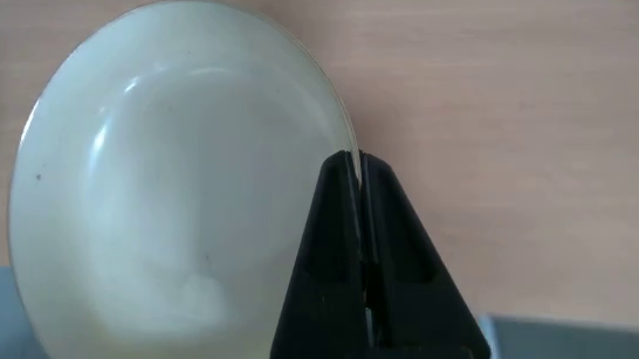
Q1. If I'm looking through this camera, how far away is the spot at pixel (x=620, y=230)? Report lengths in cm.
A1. 17.9cm

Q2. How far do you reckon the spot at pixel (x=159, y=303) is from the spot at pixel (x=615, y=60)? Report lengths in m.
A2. 0.262m

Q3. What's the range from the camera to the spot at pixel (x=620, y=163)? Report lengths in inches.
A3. 7.4in

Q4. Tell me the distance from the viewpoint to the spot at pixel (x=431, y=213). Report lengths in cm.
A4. 20.0cm

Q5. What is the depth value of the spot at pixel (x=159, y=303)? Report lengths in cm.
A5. 16.1cm

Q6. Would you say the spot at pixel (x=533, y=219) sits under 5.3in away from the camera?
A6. no

